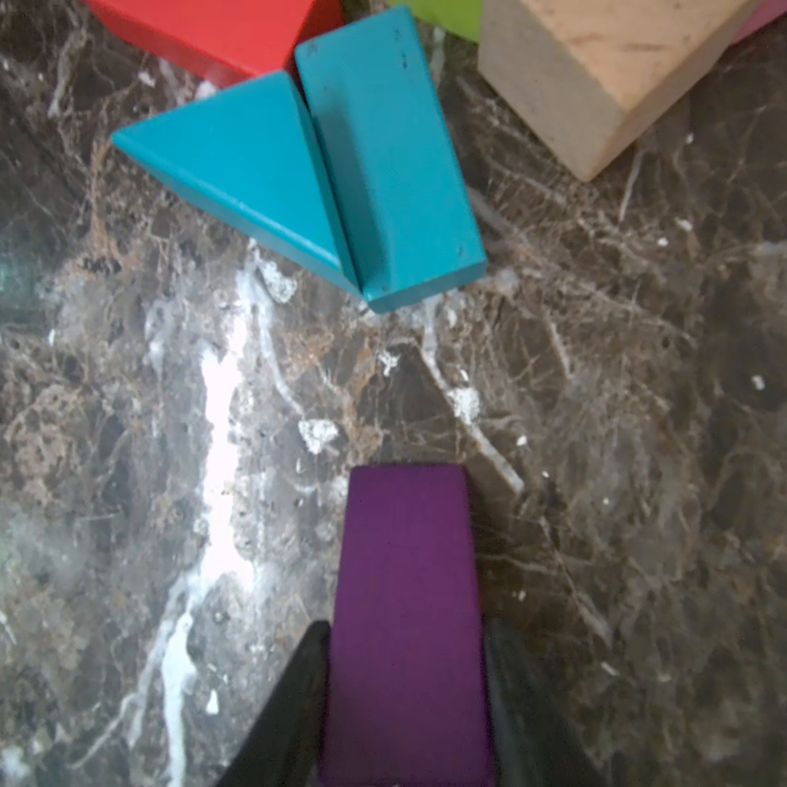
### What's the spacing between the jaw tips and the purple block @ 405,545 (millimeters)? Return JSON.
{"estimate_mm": 21}

